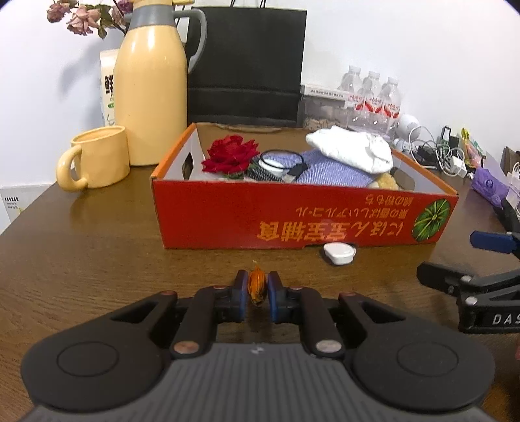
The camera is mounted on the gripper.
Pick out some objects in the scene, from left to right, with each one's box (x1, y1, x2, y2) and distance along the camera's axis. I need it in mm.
1. yellow mug: [56, 126, 130, 192], 291 mm
2. yellow thermos jug: [114, 0, 207, 166], 307 mm
3. red cardboard box: [151, 123, 458, 249], 193 mm
4. black paper bag: [186, 7, 306, 127], 450 mm
5. red rose: [202, 135, 259, 174], 237 mm
6. blue cloth: [264, 149, 377, 187], 247 mm
7. white cloth: [306, 126, 393, 174], 231 mm
8. small white plastic case: [323, 242, 356, 266], 207 mm
9. plastic water bottle: [338, 66, 364, 125], 538 mm
10. plastic water bottle: [359, 71, 383, 129], 548 mm
11. plastic water bottle: [380, 77, 402, 135], 550 mm

